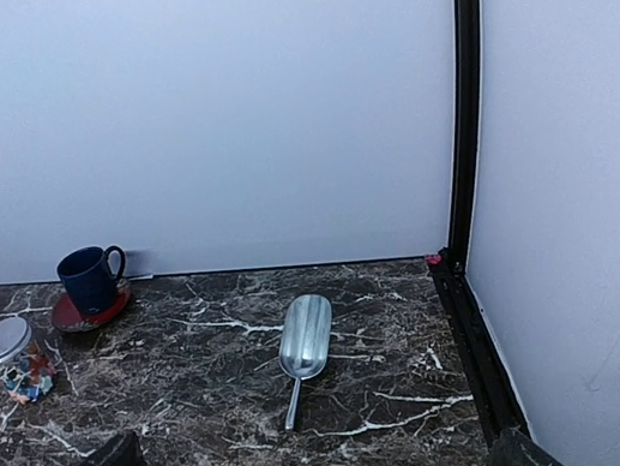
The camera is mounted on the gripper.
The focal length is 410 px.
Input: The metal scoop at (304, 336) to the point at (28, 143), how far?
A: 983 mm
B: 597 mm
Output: B
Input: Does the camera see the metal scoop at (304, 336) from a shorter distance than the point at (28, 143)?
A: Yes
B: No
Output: A
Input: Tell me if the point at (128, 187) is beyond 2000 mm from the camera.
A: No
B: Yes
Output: A
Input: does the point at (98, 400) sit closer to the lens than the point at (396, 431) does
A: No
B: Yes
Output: A
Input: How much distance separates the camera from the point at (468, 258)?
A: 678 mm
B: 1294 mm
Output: A
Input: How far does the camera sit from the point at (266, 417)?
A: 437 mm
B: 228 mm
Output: A
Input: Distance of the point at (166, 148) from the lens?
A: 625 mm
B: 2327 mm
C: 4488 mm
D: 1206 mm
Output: A
